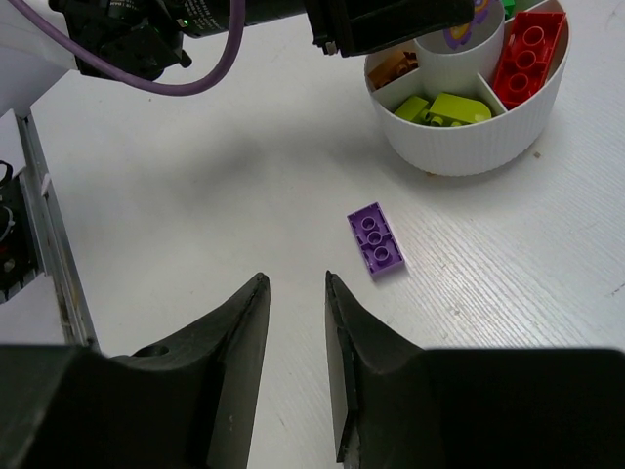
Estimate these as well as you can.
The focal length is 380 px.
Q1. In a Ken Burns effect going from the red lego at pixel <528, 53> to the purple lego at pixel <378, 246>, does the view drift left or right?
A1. Left.

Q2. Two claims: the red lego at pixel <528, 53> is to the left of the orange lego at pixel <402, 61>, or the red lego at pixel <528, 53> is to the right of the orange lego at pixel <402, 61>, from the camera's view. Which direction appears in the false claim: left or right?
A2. Left.

